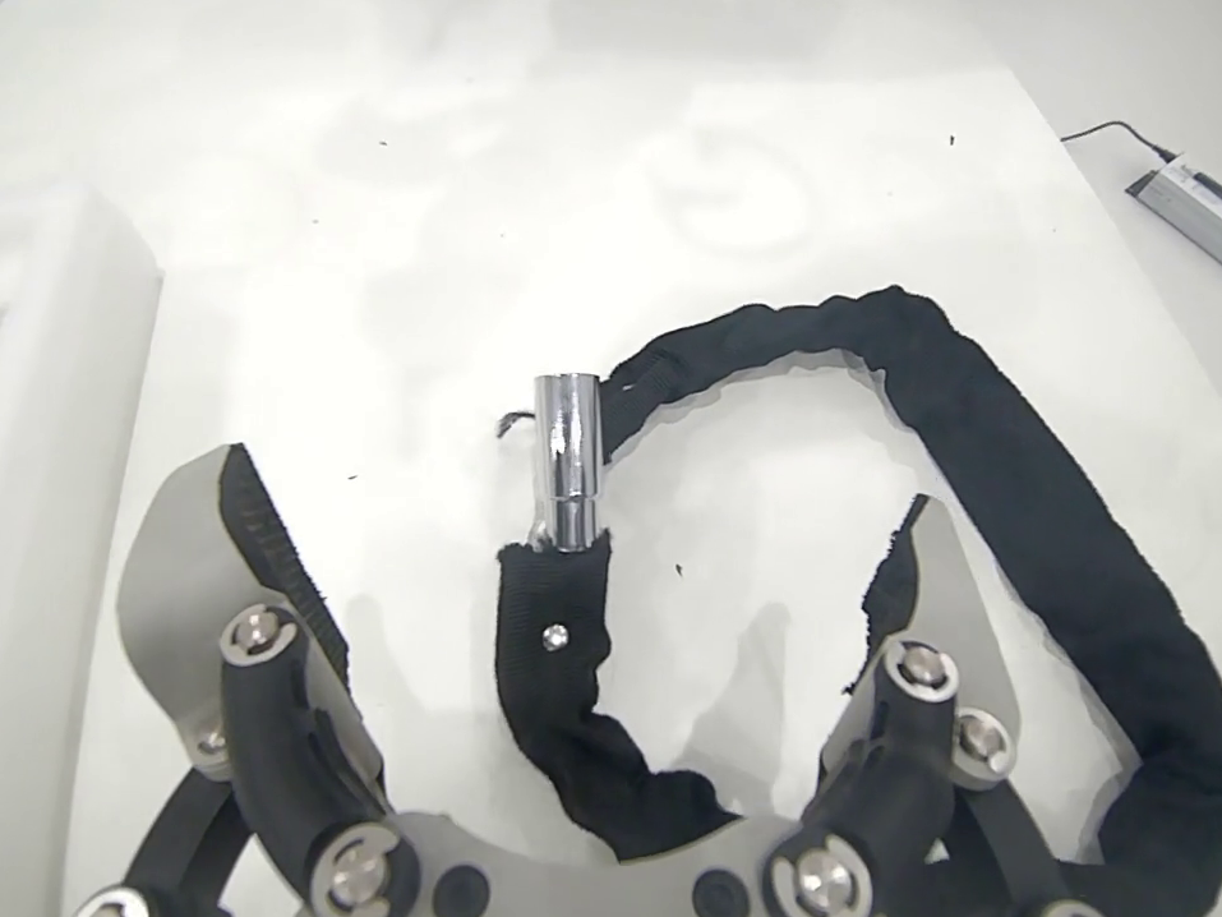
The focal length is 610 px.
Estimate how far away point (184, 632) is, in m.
0.08
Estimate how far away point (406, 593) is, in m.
0.18
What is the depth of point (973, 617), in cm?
9.0
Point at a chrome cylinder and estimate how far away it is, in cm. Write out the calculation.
Location: (565, 399)
Opposite edges: (567, 551), (568, 374)
Size in pixels = sqrt((568 - 567)**2 + (551 - 374)**2) = 177 px
Actual size ~ 4.9 cm
Depth = focal length * actual size / size in pixels = 610 * 4.9 / 177 = 16.9 cm
